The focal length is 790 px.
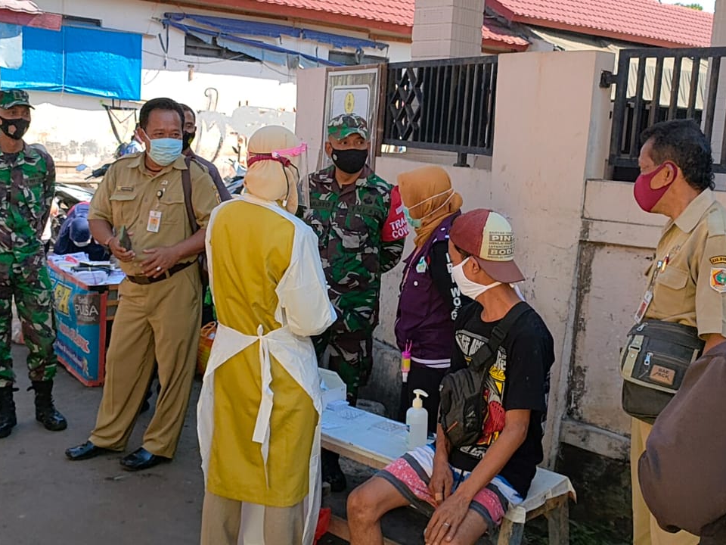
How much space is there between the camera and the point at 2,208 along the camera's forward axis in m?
4.88

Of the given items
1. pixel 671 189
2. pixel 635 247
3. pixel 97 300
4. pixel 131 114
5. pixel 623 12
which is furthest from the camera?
pixel 623 12

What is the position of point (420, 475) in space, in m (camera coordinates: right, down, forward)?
(0.23, 0.79, 3.08)

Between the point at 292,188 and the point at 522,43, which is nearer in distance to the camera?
the point at 292,188

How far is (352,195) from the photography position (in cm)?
436

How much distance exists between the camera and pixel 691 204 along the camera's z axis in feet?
9.60

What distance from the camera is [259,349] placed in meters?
3.14

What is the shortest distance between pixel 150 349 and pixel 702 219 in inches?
121

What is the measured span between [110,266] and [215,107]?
9.59m

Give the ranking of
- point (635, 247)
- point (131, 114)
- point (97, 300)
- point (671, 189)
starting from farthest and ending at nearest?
point (131, 114)
point (97, 300)
point (635, 247)
point (671, 189)

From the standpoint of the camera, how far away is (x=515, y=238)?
4505 millimetres

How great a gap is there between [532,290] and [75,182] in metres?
11.0

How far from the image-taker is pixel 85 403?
18.2ft

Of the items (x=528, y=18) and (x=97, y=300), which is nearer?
(x=97, y=300)

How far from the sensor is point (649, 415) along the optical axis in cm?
279

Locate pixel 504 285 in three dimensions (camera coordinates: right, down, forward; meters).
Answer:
(0.53, 0.05, 2.98)

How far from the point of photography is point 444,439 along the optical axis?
306cm

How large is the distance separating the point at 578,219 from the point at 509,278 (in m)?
1.40

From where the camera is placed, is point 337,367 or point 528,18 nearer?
point 337,367

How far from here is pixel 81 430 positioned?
504 cm

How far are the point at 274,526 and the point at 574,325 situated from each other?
6.45 feet

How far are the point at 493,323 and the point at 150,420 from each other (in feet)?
10.3

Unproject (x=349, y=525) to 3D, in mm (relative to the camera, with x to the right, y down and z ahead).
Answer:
(-55, 1001, 3123)
